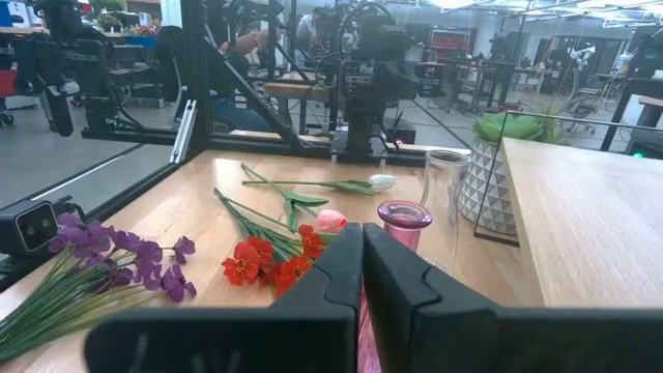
If a robot asked for the item further right, in the camera's view, chose wrongly, which did it take, the potted plant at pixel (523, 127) or the pink bud?
A: the pink bud
B: the potted plant
Answer: A
If image x increased to the left instead, would the x of the pink bud minus the x of the potted plant be negative or positive?
A: negative
B: positive
Answer: B
After mirroring the image top-to-bottom, which would appear higher, the pink bud or the potted plant?
A: the pink bud
B: the potted plant
Answer: A
